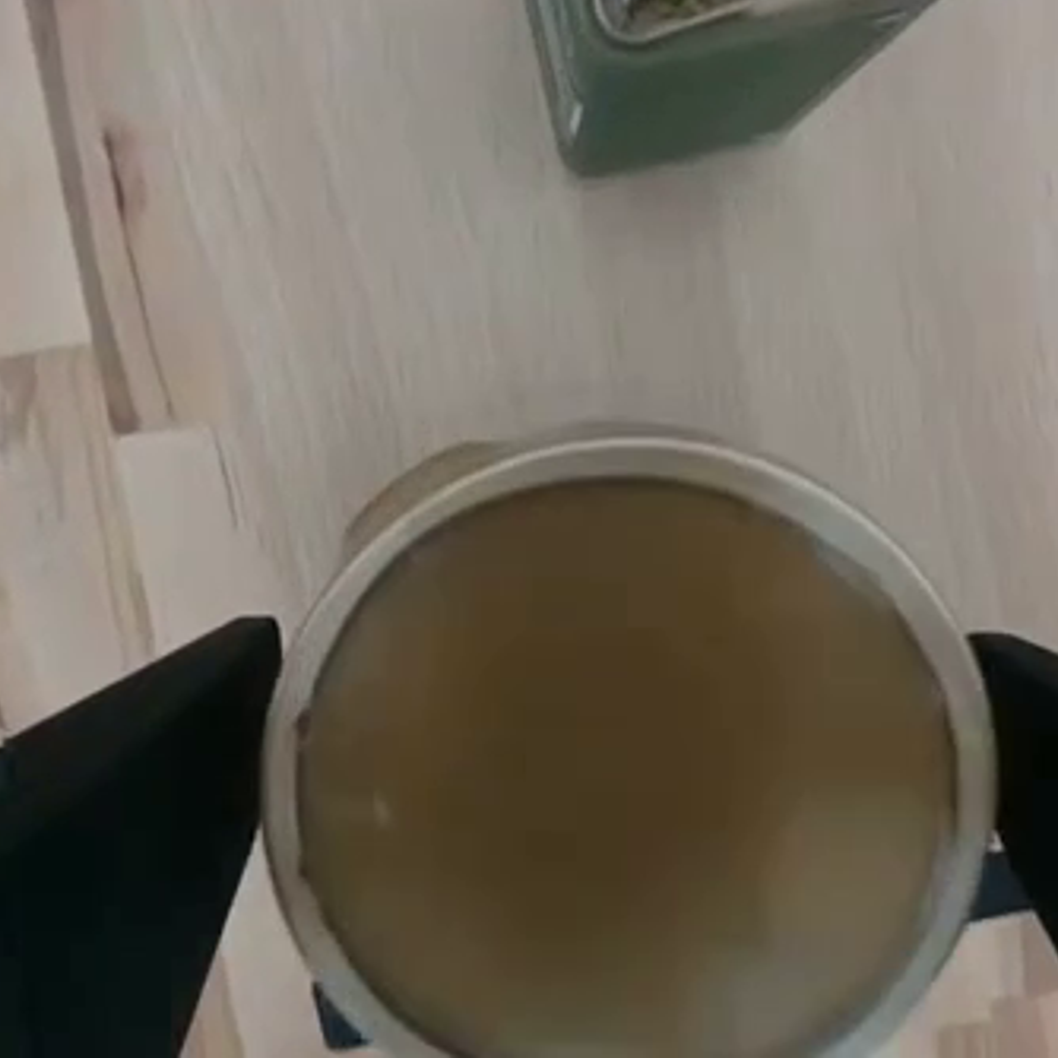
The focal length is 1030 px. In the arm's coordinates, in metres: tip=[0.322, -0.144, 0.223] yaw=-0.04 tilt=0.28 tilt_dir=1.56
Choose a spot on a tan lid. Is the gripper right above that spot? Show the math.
Tan lid: pixel (628, 749)
Going straight down, the gripper lands at: (630, 670)
Gap right in the image ≈ -0.002 m
Gap up in the image ≈ 0.000 m
Image right, in the arm's axes = (cos(yaw), sin(yaw)) = (cos(-0.04), sin(-0.04)) = (0.999, -0.040)
Image up, in the arm's axes = (-sin(yaw), cos(yaw)) = (0.040, 0.999)
Move = gap right * image right + gap up * image up = -0.002 * (0.999, -0.040) + 0.000 * (0.040, 0.999) = (-0.002, 0.000) m
Goal = tip + move = (0.322, -0.144) + (-0.002, 0.000) = (0.320, -0.144) m
Distance to move = sqrt((-0.002)^2 + 0.000^2) = 0.002 m
Lined up (within 0.02 m)? 0.002 < 0.02, so yes
